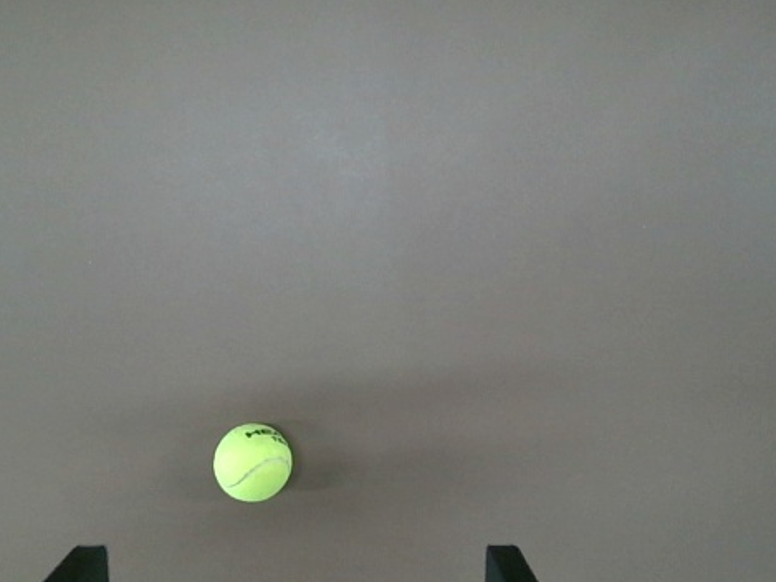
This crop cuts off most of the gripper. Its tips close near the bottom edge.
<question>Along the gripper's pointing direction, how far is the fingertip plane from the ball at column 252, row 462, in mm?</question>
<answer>~378 mm</answer>
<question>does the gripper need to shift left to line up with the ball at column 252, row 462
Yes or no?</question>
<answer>yes</answer>
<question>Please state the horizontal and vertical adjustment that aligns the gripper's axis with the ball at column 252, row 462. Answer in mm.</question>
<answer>left 65 mm / down 98 mm</answer>
